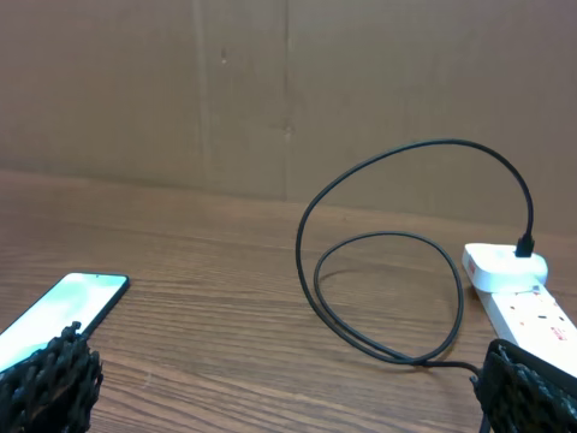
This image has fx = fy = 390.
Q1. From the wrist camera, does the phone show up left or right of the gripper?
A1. Left.

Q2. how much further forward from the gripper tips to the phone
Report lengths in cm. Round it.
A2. Roughly 25 centimetres.

